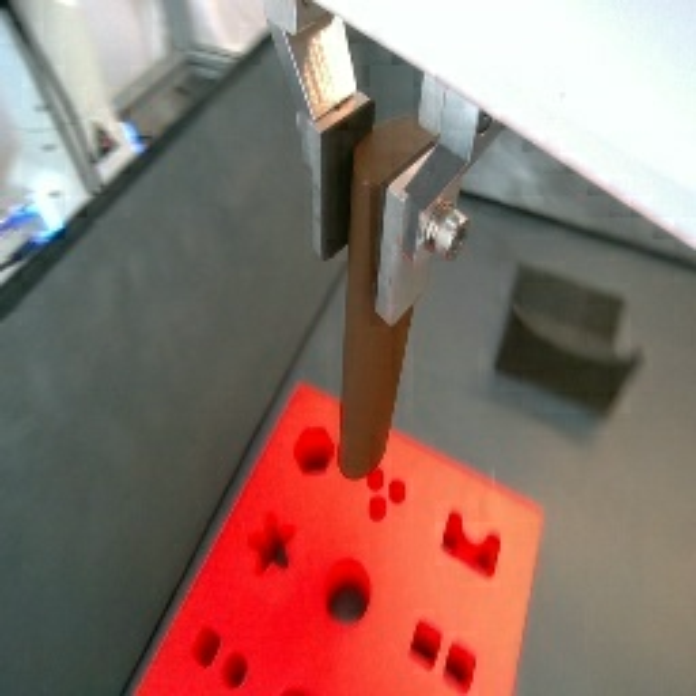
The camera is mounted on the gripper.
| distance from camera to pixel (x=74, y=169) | 0.482 metres. |
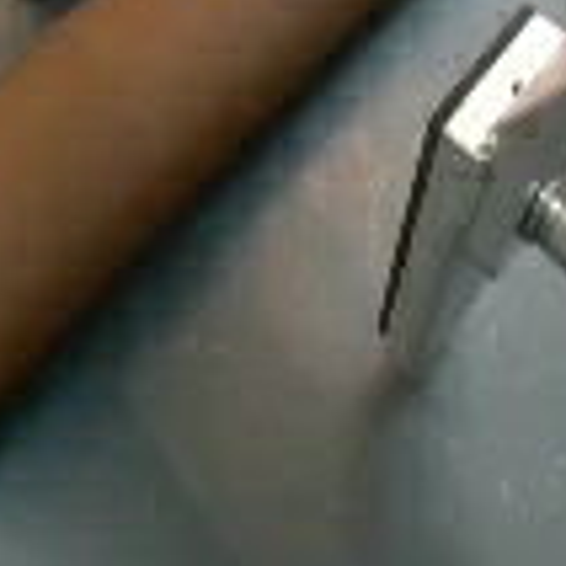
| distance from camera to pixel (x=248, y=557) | 0.123 metres. |
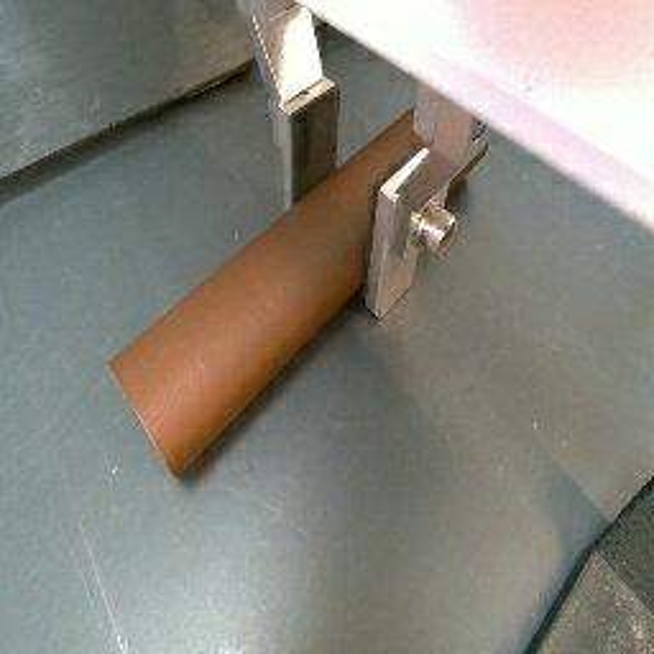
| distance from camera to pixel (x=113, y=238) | 0.157 metres. |
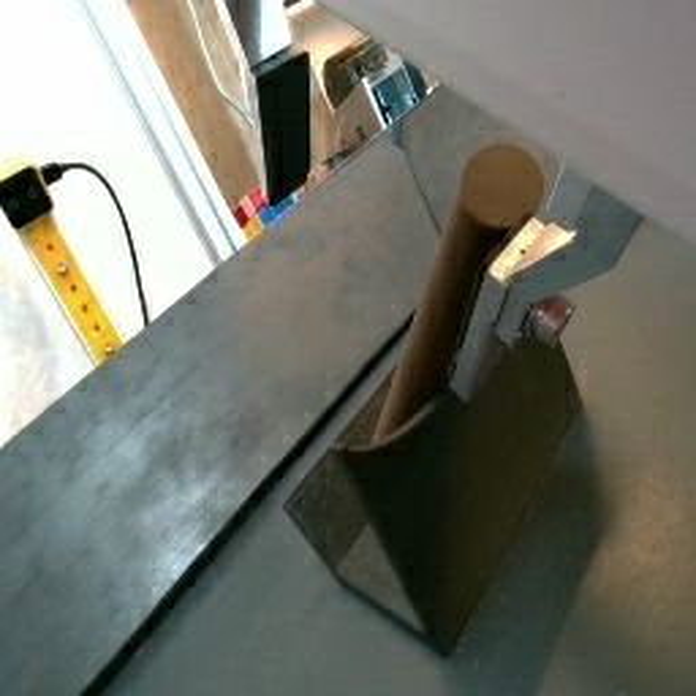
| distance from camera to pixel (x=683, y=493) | 0.147 metres. |
